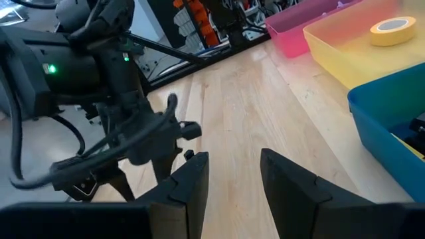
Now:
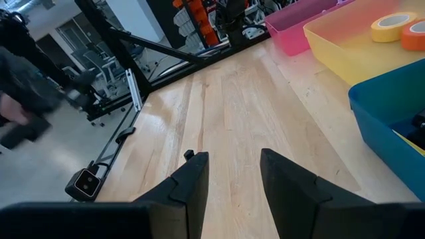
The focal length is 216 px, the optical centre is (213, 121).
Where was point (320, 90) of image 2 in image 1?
[319, 92]
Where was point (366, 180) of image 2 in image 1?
[363, 182]
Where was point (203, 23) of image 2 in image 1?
[203, 23]
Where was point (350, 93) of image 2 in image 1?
[349, 96]
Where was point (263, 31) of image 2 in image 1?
[263, 33]
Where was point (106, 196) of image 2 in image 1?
[103, 196]
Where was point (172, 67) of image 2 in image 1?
[171, 67]
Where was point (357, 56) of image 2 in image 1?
[356, 59]
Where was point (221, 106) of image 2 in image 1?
[220, 107]
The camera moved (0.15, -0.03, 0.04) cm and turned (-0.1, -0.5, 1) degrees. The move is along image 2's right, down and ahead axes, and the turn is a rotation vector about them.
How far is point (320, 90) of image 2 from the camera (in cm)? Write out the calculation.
In image 1: (319, 92)
Lens distortion: small
With the camera's turn undone = (319, 92) rotated by (0.1, 0.5, -1) degrees = (321, 90)
Shift in x = 321 − 320 = 1 px, too small to triangulate
Depth ≈ 36.3 cm
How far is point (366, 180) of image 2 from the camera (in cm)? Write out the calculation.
In image 1: (363, 182)
Lens distortion: small
With the camera's turn undone = (363, 182) rotated by (0.1, 0.5, -1) degrees = (367, 179)
Shift in x = 367 − 366 = 1 px, too small to triangulate
Depth ≈ 21.9 cm
